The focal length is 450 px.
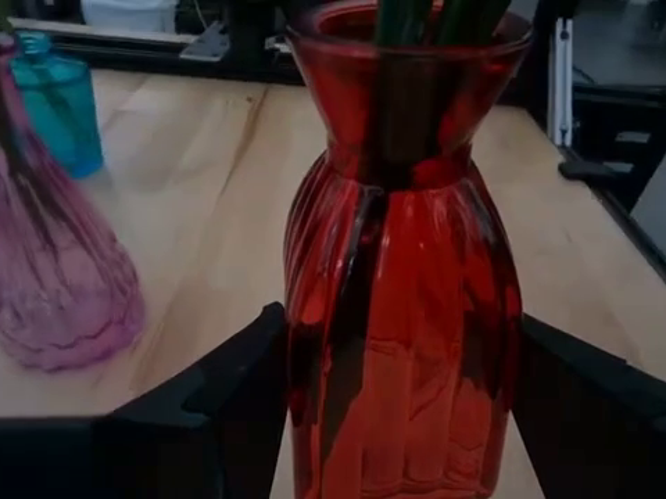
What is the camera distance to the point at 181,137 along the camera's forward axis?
0.440 meters

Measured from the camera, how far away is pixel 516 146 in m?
0.480

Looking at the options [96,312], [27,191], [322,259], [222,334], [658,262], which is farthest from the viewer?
[658,262]

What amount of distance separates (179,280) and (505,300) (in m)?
0.242

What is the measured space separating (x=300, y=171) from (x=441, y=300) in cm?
34.0

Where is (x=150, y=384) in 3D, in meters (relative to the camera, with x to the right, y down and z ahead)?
(-0.090, 0.067, 0.228)

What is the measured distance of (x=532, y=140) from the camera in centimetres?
49.7

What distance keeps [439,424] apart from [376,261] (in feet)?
0.114

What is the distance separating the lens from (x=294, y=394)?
3.53 inches

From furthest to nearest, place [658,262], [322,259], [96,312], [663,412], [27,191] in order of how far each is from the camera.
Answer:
[658,262] > [96,312] > [27,191] > [322,259] > [663,412]

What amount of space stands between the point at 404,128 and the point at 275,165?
34.9 centimetres

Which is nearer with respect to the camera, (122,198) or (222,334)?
(222,334)

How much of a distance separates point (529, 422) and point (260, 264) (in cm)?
23.5

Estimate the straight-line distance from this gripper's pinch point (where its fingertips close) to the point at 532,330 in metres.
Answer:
0.031

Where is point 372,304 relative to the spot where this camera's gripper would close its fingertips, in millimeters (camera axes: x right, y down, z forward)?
(-10, -11, -31)

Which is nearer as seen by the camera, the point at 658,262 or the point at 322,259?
the point at 322,259

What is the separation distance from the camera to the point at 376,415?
0.083m

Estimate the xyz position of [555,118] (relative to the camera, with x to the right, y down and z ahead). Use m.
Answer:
(0.257, -0.152, 0.503)

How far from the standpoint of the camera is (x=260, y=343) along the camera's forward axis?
84 mm

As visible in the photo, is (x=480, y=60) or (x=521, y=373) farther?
(x=521, y=373)

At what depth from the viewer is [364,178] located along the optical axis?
78 millimetres

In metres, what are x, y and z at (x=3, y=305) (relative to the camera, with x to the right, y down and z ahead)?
(-0.146, 0.025, 0.208)

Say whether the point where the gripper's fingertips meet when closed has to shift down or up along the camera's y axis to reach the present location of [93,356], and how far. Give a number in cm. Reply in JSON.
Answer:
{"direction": "down", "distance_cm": 3.4}

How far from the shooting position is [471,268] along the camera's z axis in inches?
3.08

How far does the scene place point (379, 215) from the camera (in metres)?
0.076

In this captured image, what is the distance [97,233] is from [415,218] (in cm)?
19.2

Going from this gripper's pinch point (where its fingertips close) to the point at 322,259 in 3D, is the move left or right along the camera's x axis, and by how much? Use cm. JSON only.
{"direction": "left", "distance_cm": 1.9}
